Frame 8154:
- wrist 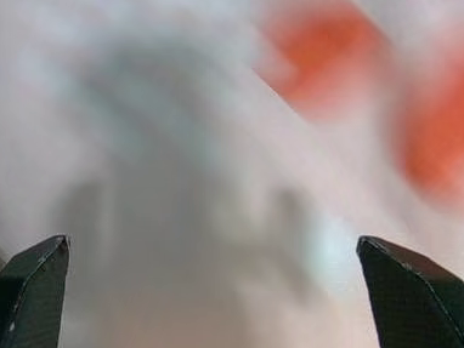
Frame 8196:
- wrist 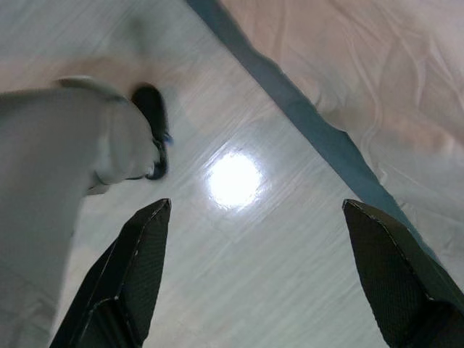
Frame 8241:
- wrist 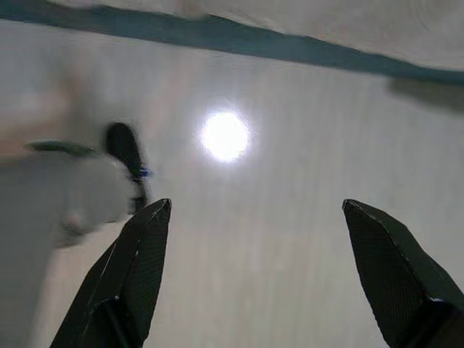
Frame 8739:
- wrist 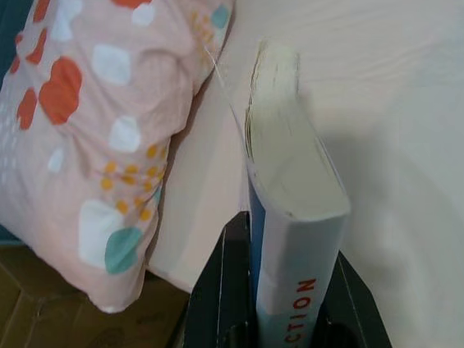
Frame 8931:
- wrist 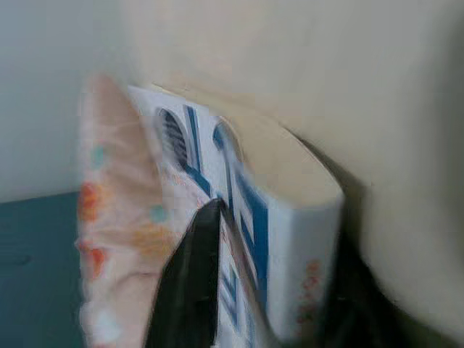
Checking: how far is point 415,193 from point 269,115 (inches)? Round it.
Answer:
2
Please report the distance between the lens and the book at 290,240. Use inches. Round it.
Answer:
2
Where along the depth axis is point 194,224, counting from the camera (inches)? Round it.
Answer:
3
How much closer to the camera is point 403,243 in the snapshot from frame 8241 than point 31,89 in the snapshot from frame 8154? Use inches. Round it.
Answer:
6
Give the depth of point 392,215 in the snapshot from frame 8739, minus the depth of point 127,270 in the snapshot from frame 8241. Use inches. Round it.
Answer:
7
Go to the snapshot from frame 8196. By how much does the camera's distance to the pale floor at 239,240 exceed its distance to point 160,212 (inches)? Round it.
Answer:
23
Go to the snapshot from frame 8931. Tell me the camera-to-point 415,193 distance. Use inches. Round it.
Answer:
2
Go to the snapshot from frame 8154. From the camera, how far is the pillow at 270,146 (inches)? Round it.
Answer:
8
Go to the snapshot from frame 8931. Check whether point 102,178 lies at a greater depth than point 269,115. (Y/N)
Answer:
Y
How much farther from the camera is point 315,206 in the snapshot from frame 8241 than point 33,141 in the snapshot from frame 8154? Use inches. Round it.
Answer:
20
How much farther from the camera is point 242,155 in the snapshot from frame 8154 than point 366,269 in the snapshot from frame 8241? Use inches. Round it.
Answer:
4
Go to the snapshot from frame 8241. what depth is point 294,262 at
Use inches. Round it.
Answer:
29
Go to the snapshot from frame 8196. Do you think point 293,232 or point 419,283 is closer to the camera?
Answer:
point 419,283
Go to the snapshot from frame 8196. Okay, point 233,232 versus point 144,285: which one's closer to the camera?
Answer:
point 144,285
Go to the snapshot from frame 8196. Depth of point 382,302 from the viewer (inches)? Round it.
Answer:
3
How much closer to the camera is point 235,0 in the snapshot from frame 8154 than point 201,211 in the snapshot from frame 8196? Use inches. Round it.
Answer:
17
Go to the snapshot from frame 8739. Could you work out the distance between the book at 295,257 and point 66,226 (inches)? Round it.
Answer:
14
